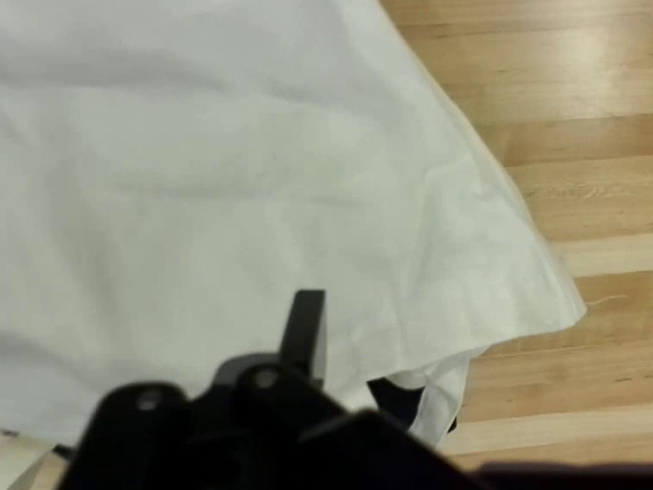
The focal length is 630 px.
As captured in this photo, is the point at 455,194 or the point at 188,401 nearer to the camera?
the point at 188,401

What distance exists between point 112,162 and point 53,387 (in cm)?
9.9

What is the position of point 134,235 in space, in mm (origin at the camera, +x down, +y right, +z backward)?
(-4, -77, -266)

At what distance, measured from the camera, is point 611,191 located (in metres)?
0.383

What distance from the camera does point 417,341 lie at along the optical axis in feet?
0.827

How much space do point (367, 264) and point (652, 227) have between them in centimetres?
23.8

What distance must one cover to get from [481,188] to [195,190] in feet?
0.380

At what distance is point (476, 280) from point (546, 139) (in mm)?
160

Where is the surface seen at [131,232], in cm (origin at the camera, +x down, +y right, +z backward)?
(-0.5, -7.8, -26.6)

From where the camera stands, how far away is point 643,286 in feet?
1.332

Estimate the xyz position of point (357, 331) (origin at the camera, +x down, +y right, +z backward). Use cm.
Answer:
(3.4, 1.3, -25.3)

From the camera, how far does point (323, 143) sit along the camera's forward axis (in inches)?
10.26

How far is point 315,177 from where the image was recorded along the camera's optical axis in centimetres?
25.9

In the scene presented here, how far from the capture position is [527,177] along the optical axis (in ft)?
1.246

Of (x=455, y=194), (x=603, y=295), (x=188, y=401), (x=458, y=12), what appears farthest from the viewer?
(x=603, y=295)

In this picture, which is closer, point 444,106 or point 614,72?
point 444,106

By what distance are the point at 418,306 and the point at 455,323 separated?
0.017m

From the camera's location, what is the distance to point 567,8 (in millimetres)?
346

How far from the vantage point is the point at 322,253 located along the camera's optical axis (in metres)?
0.257

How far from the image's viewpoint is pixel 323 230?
0.844ft

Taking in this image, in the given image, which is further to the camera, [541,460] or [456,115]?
[541,460]

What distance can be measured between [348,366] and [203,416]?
0.143 m

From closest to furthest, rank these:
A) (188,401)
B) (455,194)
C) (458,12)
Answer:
(188,401), (455,194), (458,12)
